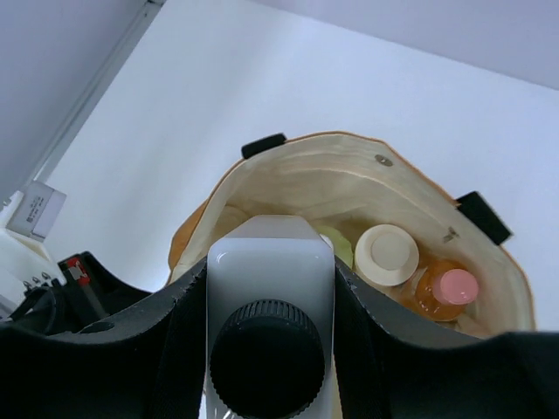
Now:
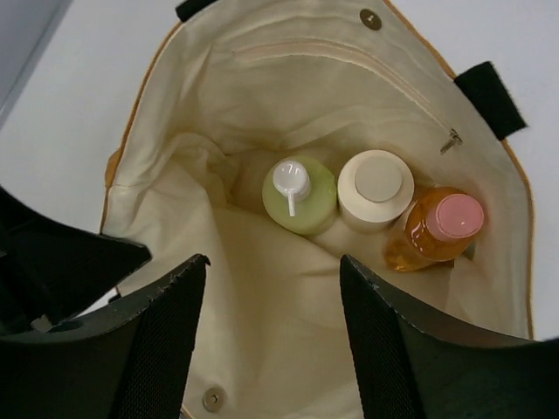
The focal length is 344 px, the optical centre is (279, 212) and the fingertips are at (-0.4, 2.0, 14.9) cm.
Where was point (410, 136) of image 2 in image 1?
[417, 221]
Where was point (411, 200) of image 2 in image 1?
[417, 268]
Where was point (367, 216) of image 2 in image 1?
[380, 280]
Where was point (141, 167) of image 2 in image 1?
[198, 249]
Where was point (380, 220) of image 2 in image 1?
[391, 284]
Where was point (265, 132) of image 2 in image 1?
[287, 206]
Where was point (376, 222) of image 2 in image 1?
[387, 285]
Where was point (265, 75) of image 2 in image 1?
[296, 178]
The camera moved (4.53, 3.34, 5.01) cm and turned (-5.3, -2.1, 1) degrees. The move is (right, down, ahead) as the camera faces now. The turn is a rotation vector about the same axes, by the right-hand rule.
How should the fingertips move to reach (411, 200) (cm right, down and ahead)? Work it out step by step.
Match in image 1: (417, 268)
Lens distortion: small
With the camera's turn undone = (417, 268) rotated by (5.3, 2.1, -1) degrees = (431, 234)
Disparity in y = 234 - 200 = 34 px
Pixels from centre = 234 - 212 = 22 px
Depth = (focal length * move down - pixels from centre * move ahead) / disparity = (344 * 3.34 - 22 * 5.01) / 34 = (1148.96 - 110.22) / 34 = 1038.74 / 34 = 30.6 cm
Right of the camera ~ 11.9 cm
Down from the camera ~ -1.1 cm
From the fingertips = (right, down, depth) - fingertips = (11.9, -1.1, 30.6) - (-0.4, 2.0, 14.9) = (12.3, -3.1, 15.7) cm
Would the fingertips close on that exact spot? no
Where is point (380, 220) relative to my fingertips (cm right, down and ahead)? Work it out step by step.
Match in image 1: (391, 284)
Lens distortion: small
With the camera's turn undone = (391, 284) rotated by (5.3, 2.1, -1) degrees = (404, 250)
Disparity in y = 250 - 220 = 30 px
Pixels from centre = 250 - 212 = 38 px
Depth = (focal length * move down - pixels from centre * move ahead) / disparity = (344 * 3.34 - 38 * 5.01) / 30 = (1148.96 - 190.38) / 30 = 958.58 / 30 = 32.0 cm
Right of the camera = (x - centre x) * depth / focal length = (380 - 279) * 32.0 / 344 = 9.4 cm
Down from the camera = (y - centre y) * depth / focal length = (220 - 212) * 32.0 / 344 = 0.7 cm
From the fingertips = (right, down, depth) - fingertips = (9.4, 0.7, 32.0) - (-0.4, 2.0, 14.9) = (9.8, -1.3, 17.1) cm
Would the fingertips close on that exact spot? no
